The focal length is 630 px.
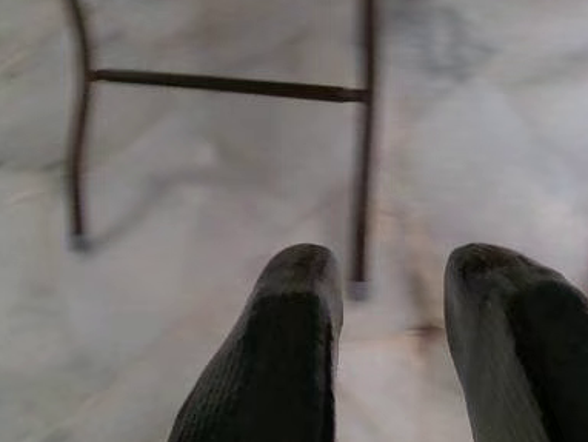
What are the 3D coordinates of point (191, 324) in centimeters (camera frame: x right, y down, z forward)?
(-13.2, 13.5, 80.2)

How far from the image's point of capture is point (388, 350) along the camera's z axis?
2.382 feet

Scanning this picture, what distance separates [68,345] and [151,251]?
0.17 meters

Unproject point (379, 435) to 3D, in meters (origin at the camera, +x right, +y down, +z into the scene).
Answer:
(0.095, 0.241, 0.686)

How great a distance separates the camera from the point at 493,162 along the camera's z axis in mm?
799

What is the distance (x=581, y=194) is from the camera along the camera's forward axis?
2.482 ft

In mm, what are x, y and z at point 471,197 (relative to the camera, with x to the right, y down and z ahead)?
(223, -27, 786)

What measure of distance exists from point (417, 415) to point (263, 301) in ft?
2.16

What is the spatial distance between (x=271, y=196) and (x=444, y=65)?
29.6cm

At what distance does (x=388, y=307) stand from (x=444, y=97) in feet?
0.98

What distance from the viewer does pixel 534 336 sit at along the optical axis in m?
0.07

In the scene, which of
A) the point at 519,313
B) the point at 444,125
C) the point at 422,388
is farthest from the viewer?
the point at 444,125

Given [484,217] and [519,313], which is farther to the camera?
[484,217]

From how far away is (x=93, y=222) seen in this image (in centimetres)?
90.1

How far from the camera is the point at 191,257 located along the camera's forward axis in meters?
0.84

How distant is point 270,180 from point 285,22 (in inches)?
10.38

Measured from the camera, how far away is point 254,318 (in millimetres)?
73

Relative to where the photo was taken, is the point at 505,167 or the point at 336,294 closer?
the point at 336,294

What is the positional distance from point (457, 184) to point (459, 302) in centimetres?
73.5

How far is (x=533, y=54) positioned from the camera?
842 mm

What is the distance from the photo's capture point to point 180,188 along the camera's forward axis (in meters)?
0.89

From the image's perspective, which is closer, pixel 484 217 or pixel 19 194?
pixel 484 217

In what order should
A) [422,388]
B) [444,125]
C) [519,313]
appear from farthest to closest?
[444,125]
[422,388]
[519,313]
